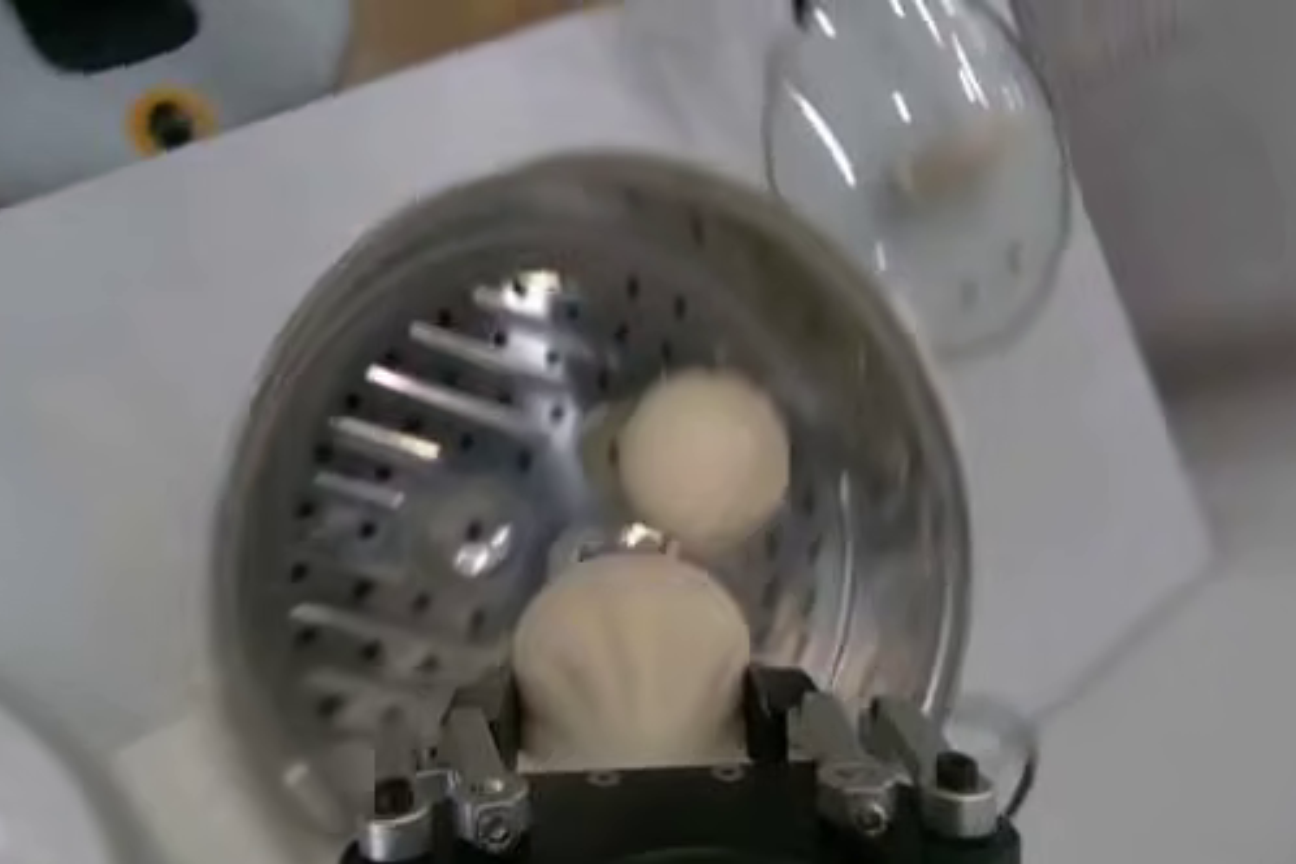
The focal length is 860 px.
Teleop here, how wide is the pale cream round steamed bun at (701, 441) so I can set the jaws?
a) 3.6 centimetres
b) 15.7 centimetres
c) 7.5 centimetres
c

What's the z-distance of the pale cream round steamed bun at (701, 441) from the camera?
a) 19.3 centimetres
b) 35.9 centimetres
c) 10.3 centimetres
b

